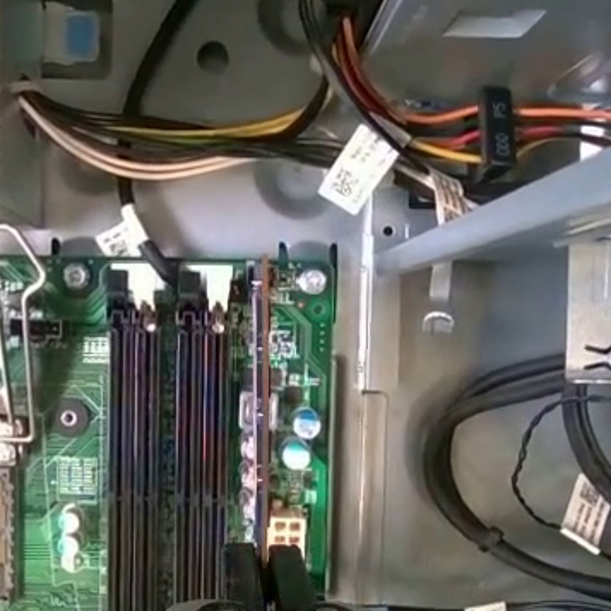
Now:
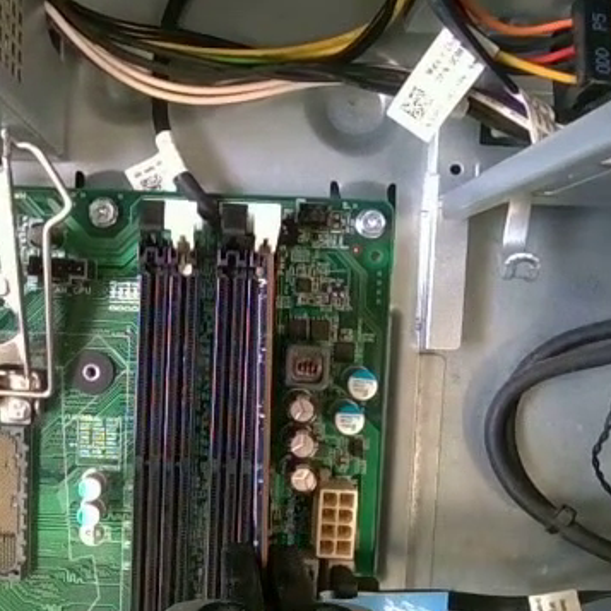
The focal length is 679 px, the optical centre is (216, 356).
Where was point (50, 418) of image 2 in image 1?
[33, 460]
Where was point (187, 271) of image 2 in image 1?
[150, 328]
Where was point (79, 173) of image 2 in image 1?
[55, 240]
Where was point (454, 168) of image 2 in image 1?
[386, 230]
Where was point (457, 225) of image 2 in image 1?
[390, 281]
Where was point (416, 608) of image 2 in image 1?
out of view
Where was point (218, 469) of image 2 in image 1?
[182, 502]
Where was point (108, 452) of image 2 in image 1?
[85, 489]
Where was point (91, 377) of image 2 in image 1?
[69, 422]
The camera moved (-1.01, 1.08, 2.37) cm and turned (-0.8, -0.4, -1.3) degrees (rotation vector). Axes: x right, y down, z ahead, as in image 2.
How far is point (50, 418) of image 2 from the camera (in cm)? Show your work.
In image 1: (33, 460)
Lens distortion: small
With the camera's turn undone = (33, 460) rotated by (0.8, 0.4, 1.3) degrees = (36, 446)
Parallax in y = 446 − 418 = 28 px
Pixels from centre = 446 − 356 = 90 px
Depth = (focal length × move down − pixels from centre × move ahead) / parallax = (679 × 1.08 − 90 × 2.37) / 28 = (733.32 − 213.3) / 28 = 520.02 / 28 = 18.6 cm
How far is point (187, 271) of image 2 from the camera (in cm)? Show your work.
In image 1: (150, 328)
Lens distortion: small
With the camera's turn undone = (150, 328) rotated by (0.8, 0.4, 1.3) degrees = (155, 317)
Parallax in y = 317 − 271 = 46 px
Pixels from centre = 317 − 356 = -39 px
Depth = (focal length × move down − pixels from centre × move ahead) / parallax = (679 × 1.08 − (-39) × 2.37) / 46 = (733.32 − (-92.43)) / 46 = 825.75 / 46 = 18.0 cm
